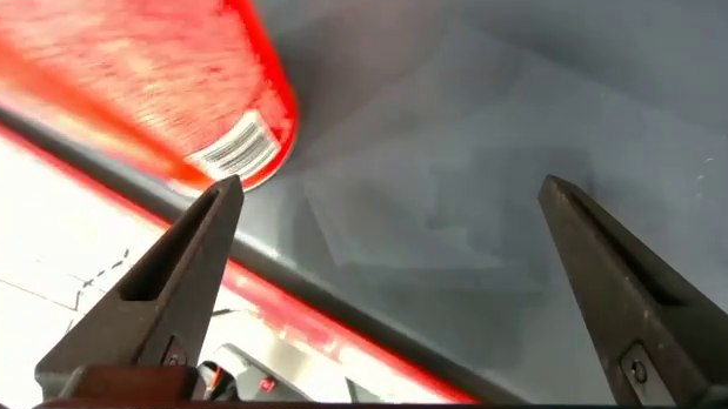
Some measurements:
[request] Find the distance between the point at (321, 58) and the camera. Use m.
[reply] I'd estimate 0.179 metres.
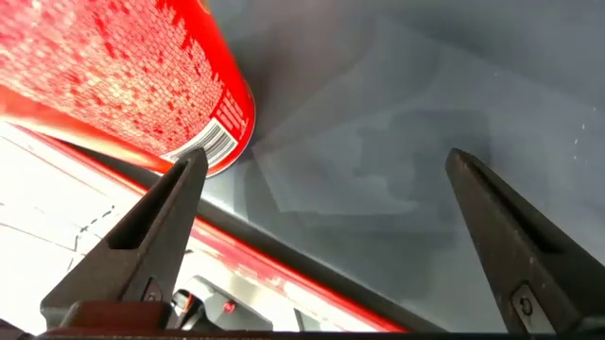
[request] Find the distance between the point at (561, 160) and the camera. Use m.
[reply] I'd estimate 0.154 metres.
